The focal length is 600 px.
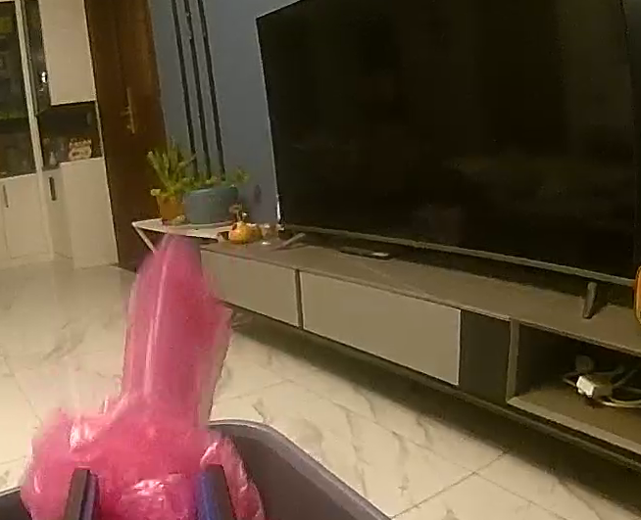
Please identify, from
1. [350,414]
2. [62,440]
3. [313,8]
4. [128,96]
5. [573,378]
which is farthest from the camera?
[128,96]

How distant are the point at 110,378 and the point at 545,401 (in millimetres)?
1519

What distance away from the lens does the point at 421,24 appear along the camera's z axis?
1.67 meters

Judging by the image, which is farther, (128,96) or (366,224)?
(128,96)

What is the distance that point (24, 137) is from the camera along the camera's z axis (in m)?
4.54

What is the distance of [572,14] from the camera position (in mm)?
1278

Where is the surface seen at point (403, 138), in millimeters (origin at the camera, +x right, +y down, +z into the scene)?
(264, -370, 1828)

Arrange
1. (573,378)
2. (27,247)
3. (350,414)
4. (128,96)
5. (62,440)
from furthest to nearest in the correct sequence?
(27,247), (128,96), (350,414), (573,378), (62,440)

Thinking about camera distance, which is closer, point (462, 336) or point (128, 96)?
point (462, 336)

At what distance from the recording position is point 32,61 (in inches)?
170.89

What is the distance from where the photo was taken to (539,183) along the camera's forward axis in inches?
58.19

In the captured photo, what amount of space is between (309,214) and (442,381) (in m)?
0.95

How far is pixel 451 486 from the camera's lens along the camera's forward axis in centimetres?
129.2

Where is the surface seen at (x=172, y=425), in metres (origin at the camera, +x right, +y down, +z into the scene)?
(-0.030, 0.034, 0.119)

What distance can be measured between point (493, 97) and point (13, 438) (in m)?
1.70

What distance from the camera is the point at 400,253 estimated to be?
6.485 feet

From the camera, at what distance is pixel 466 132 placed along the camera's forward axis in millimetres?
1636

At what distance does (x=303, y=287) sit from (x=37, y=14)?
3576 mm

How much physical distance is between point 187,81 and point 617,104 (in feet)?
7.85

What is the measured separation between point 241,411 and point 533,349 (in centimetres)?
87.5

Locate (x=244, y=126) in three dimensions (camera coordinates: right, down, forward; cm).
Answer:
(-33.4, -62.5, 278.5)

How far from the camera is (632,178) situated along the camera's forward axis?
4.132 feet

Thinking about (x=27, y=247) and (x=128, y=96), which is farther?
(x=27, y=247)
